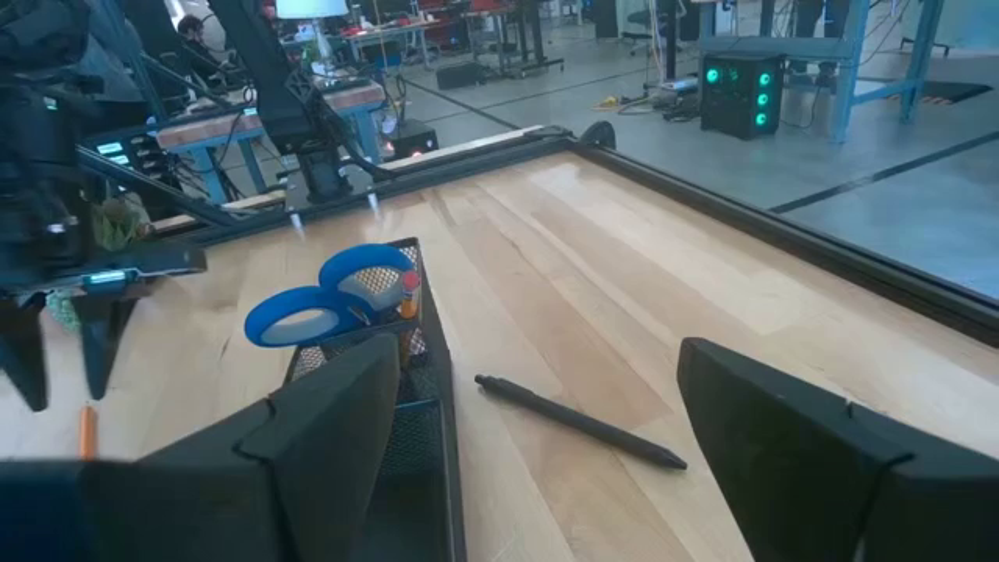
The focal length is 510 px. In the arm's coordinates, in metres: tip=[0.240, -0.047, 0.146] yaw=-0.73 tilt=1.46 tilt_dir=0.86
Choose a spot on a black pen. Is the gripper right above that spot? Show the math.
Black pen: pixel (576, 422)
Where the gripper would land: below the image
Offset right in the image ~ 0.009 m
Offset up in the image ~ 0.144 m
Image right, in the arm's axes = (cos(yaw), sin(yaw)) = (cos(-0.73), sin(-0.73)) = (0.745, -0.667)
Image up, in the arm's axes = (-sin(yaw), cos(yaw)) = (0.667, 0.745)
Move = offset right * image right + offset up * image up = 0.009 * (0.745, -0.667) + 0.144 * (0.667, 0.745) = (0.103, 0.101) m
Target = tip + move = (0.240, -0.047) + (0.103, 0.101) = (0.343, 0.054) m
Length of the move = sqrt(0.103**2 + 0.101**2) = 0.144 m
Lined up (within 0.02 m)? 0.144 >= 0.02, so no
